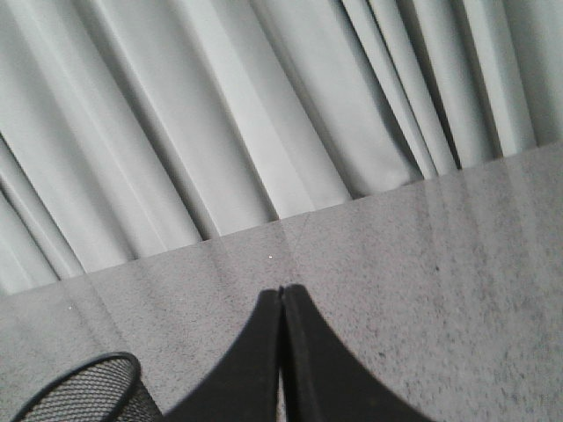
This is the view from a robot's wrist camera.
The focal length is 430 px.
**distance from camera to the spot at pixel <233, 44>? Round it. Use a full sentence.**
The spot at pixel <233, 44> lies at roughly 0.64 meters from the camera.

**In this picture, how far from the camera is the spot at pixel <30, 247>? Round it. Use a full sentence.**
The depth of the spot at pixel <30, 247> is 0.87 meters.

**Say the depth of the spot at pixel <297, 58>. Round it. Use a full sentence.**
The distance between the lens and the spot at pixel <297, 58> is 0.68 meters.

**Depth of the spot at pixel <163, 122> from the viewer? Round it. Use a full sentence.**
The depth of the spot at pixel <163, 122> is 0.71 meters.

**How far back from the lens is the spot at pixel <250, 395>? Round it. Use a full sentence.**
The distance from the camera to the spot at pixel <250, 395> comes out to 0.07 meters.

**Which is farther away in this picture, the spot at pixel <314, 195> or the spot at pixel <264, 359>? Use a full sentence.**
Between the spot at pixel <314, 195> and the spot at pixel <264, 359>, the more distant from the lens is the spot at pixel <314, 195>.

